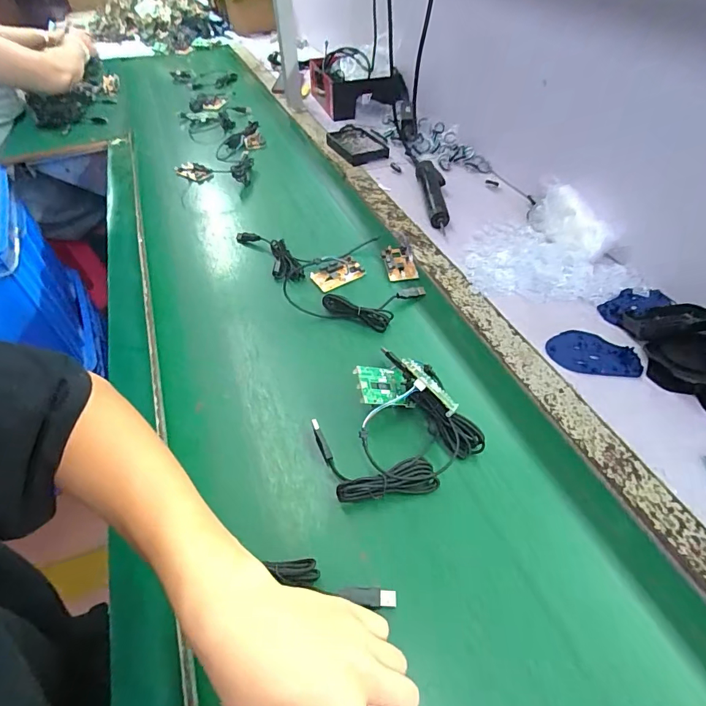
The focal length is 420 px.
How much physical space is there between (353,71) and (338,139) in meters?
0.359

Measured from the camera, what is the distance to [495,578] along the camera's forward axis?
372mm

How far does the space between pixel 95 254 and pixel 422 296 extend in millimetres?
1482

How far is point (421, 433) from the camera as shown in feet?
1.522

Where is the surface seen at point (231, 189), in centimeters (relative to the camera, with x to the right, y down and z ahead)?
(-25.6, -34.7, 88.1)

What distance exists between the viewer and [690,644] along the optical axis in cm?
33.1

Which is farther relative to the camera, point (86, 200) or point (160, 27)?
point (160, 27)

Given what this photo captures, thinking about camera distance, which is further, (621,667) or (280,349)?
(280,349)

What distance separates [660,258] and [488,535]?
1014mm

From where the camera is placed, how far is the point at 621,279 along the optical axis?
0.644 meters

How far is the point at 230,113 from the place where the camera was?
1.222 m

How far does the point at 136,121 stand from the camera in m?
1.272

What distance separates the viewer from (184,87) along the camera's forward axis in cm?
149.7

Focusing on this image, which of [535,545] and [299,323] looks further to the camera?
[299,323]

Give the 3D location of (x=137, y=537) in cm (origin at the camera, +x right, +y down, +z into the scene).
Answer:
(-14.1, 12.1, 27.4)

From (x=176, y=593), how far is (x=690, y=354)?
0.603 m

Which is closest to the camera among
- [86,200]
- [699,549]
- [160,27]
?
[699,549]

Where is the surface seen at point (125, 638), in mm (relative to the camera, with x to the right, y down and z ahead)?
(-178, 223, 327)

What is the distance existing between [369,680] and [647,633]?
24.6 centimetres

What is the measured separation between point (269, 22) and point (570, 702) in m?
2.549

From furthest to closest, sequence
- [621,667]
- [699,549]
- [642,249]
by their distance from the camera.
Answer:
[642,249], [699,549], [621,667]

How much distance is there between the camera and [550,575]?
37.0 centimetres

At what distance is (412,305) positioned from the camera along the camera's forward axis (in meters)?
0.606
